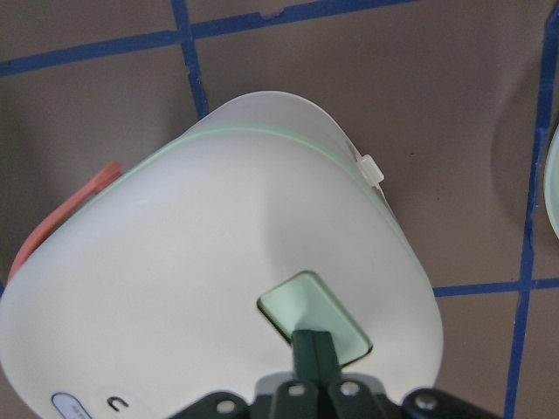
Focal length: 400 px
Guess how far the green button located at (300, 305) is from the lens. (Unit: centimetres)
14.4 centimetres.
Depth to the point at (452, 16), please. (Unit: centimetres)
26.4 centimetres.
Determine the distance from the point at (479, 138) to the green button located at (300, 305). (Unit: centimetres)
22.2 centimetres.
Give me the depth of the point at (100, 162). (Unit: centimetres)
32.8 centimetres.
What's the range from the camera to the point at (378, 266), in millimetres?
147 millimetres.
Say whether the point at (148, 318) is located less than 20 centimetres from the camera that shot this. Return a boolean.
True
